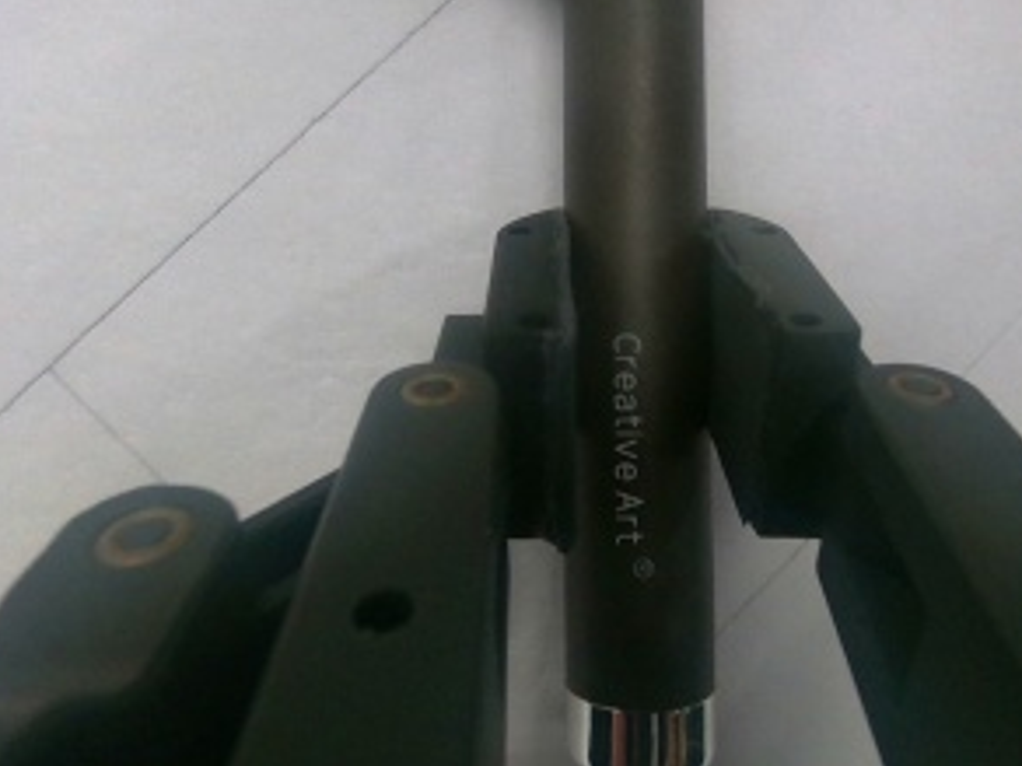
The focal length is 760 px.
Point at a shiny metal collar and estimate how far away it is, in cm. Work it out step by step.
Location: (638, 736)
Endpoints: (572, 732), (712, 732)
Size in pixels = 712 - 572 = 140 px
Real size: about 1.7 cm
Distance from the camera = focal length * real size / size in pixels = 760 * 1.7 / 140 = 9.2 cm
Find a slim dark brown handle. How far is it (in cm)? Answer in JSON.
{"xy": [638, 194], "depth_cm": 9.0}
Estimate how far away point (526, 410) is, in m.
0.08
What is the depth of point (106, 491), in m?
0.10
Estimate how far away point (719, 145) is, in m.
0.11
